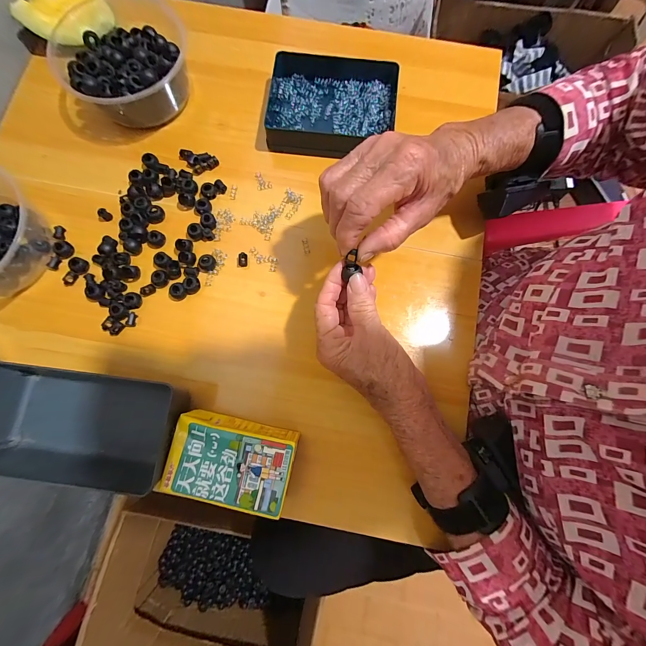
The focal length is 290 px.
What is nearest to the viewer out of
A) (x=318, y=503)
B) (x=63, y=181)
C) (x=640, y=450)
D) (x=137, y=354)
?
(x=640, y=450)

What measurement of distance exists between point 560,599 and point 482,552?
57 mm

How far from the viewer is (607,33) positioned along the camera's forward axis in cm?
71.3

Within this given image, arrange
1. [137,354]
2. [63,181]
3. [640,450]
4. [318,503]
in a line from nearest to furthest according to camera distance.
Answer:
[640,450], [318,503], [137,354], [63,181]

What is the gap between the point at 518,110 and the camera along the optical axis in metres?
0.246

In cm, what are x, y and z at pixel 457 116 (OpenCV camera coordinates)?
(17.2, -26.4, 36.8)

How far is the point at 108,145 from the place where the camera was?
1.154 ft

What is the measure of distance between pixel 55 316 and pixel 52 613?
0.802 metres

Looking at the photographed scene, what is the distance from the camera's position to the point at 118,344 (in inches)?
12.04

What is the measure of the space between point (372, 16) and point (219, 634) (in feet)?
4.883

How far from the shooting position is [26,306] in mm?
311

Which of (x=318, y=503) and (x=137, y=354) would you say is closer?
(x=318, y=503)

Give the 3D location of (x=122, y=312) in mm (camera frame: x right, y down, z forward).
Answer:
(-211, -11, 304)

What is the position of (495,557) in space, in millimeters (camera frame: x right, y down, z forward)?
(125, 170, 209)

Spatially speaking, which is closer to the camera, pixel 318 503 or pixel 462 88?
pixel 318 503

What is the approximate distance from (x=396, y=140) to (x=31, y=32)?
19.20 inches

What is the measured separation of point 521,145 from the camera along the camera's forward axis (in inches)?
9.55

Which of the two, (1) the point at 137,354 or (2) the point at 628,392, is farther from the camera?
(1) the point at 137,354

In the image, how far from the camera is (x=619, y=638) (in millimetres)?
173

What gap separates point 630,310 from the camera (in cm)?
19.1

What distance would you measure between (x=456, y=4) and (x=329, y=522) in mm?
1083

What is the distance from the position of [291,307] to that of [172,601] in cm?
79.1

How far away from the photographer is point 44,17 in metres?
0.340
